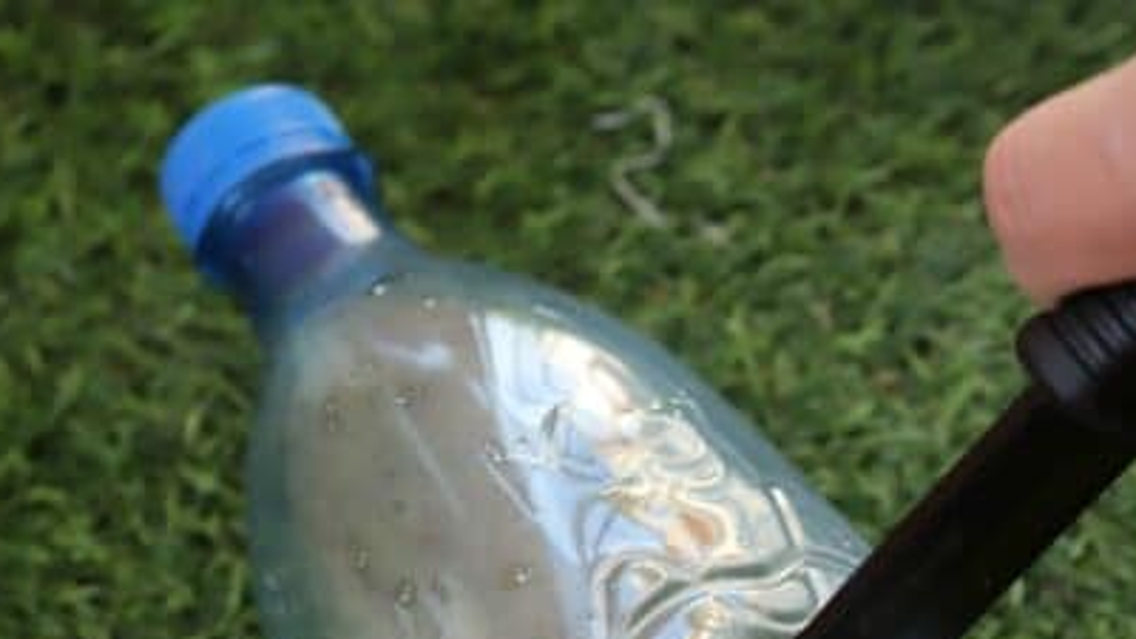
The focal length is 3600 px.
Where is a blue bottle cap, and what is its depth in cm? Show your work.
Location: (248, 149)
Opposite edges: (160, 186), (333, 117)
Apparent size = √((333 - 160)² + (186 - 117)²) = 186 px
Real size ≈ 3.3 cm
Depth = focal length × real size / apparent size = 3600 × 3.3 / 186 = 63.9 cm
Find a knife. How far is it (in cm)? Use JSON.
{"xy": [955, 558], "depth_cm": 50.4}
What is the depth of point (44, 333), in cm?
76.1
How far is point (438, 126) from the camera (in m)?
0.783
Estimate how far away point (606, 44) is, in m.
0.793
